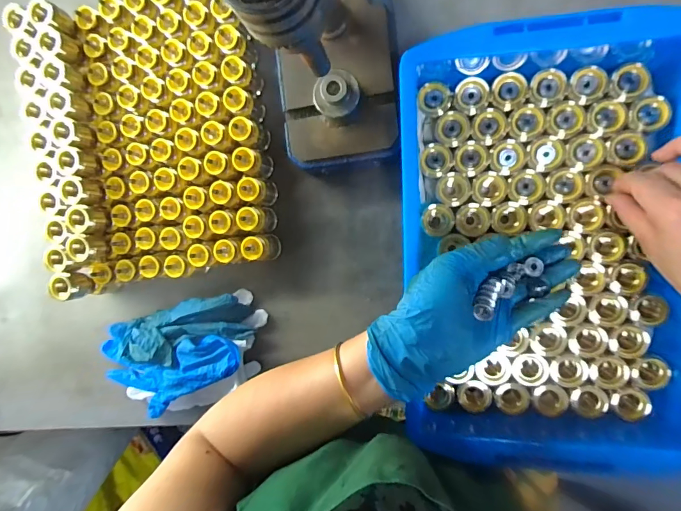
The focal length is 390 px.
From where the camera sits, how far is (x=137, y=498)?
291mm

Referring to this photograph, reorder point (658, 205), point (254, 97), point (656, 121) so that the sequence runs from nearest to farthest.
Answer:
point (658, 205) → point (656, 121) → point (254, 97)

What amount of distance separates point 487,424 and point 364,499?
6.93 inches

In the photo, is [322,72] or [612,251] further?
[612,251]

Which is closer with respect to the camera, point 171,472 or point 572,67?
point 171,472

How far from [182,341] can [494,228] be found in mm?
370

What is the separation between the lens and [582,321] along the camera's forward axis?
1.174ft

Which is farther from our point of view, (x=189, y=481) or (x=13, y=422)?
(x=13, y=422)

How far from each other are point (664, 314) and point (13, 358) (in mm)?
770

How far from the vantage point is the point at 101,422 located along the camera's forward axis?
0.51m

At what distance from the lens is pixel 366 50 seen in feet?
1.29

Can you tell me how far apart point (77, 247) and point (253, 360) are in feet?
0.77

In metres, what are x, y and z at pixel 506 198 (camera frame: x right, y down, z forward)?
(0.154, -0.053, 0.367)

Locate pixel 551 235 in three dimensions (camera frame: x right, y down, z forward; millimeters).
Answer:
(168, -16, 315)

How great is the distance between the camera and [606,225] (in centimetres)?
34.9

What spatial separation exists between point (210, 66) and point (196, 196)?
0.14 meters

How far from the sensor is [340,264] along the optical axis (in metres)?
0.44

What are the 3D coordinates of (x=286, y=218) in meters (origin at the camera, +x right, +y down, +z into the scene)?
(-0.064, -0.045, 0.470)

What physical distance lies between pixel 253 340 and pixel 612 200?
0.39m

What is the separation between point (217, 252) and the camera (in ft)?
1.40

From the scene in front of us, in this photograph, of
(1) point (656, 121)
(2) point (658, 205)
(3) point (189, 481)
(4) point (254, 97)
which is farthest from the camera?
(4) point (254, 97)

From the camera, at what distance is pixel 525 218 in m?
0.36

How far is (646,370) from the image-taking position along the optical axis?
35.0 cm
